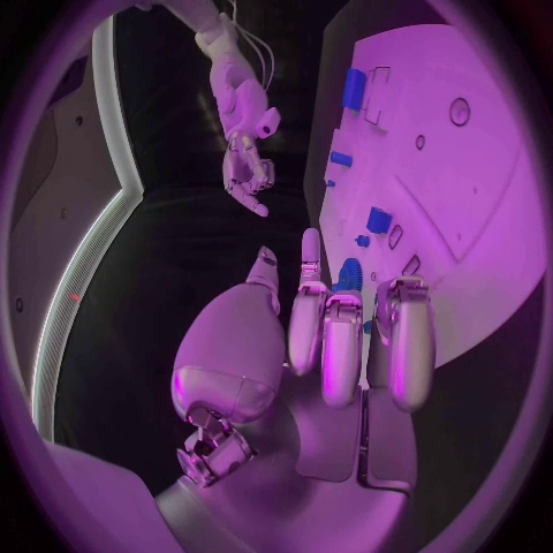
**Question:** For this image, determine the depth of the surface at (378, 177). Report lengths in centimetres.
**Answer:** about 16.1 centimetres

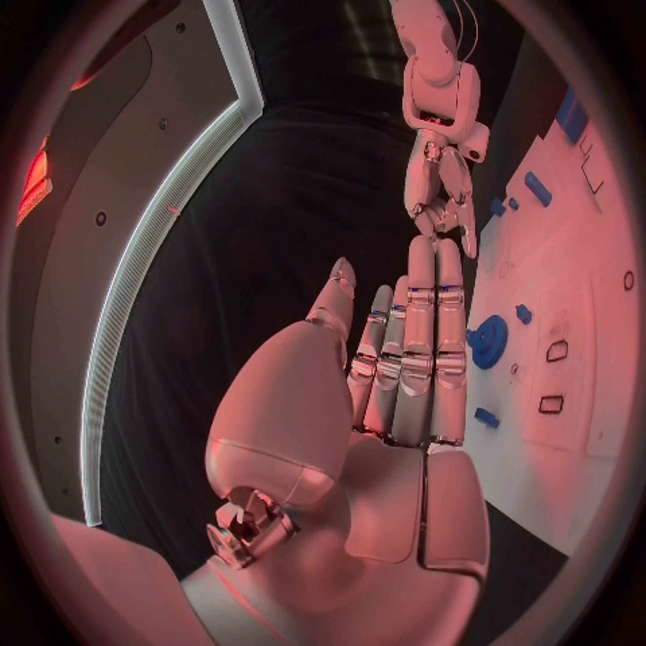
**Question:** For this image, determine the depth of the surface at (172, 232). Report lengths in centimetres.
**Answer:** about 91.7 centimetres

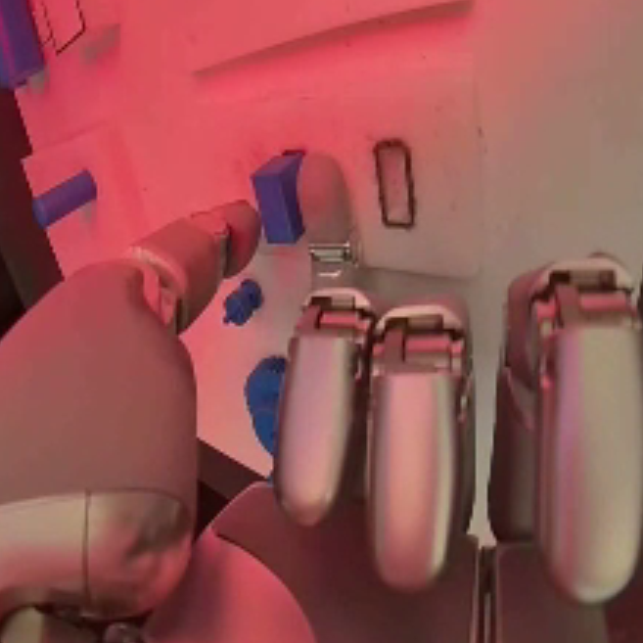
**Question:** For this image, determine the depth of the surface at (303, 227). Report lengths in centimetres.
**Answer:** about 13.0 centimetres

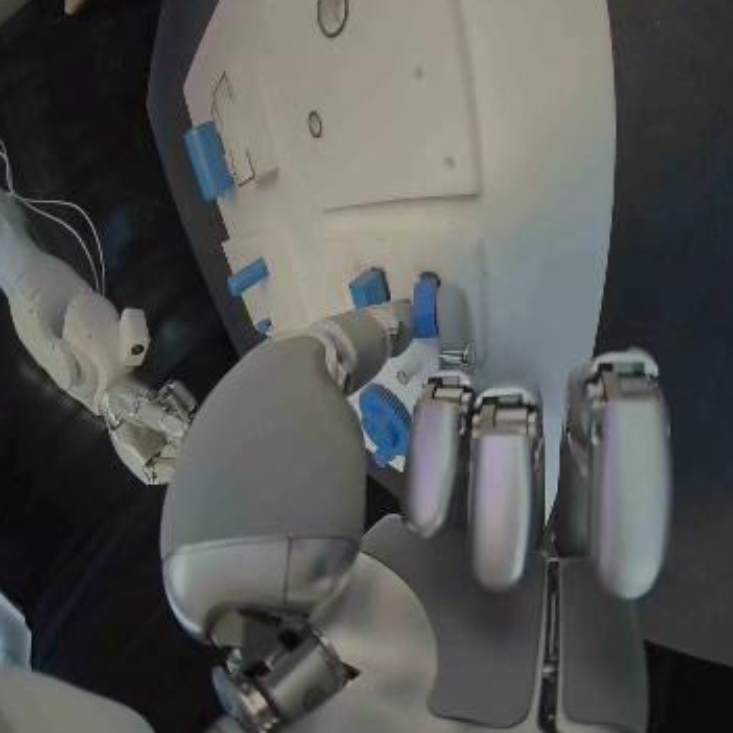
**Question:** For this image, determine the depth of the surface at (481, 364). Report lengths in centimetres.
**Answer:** about 14.0 centimetres

